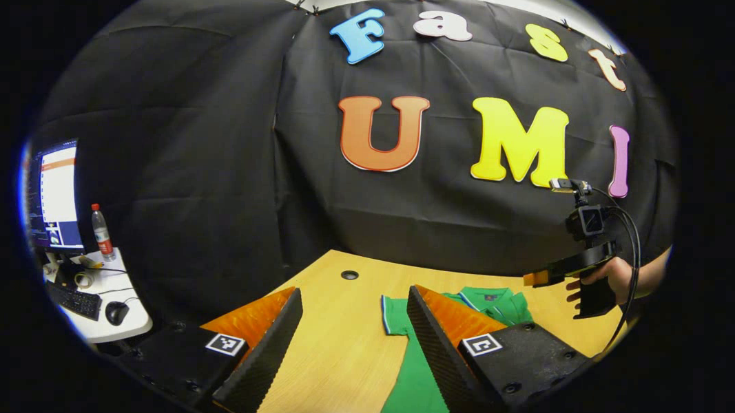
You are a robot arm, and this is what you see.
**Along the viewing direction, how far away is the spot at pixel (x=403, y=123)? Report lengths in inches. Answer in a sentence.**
The camera's distance to the spot at pixel (x=403, y=123) comes out to 26.1 inches.

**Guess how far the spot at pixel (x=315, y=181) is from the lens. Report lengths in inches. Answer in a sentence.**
The spot at pixel (x=315, y=181) lies at roughly 29.7 inches from the camera.

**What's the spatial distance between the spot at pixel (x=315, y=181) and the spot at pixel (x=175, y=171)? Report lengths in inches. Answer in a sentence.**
The direct distance between the spot at pixel (x=315, y=181) and the spot at pixel (x=175, y=171) works out to 19.1 inches.

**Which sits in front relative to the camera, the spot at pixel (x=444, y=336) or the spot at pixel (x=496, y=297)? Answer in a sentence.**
Checking the spot at pixel (x=444, y=336) against the spot at pixel (x=496, y=297), the one with less depth is the spot at pixel (x=444, y=336).

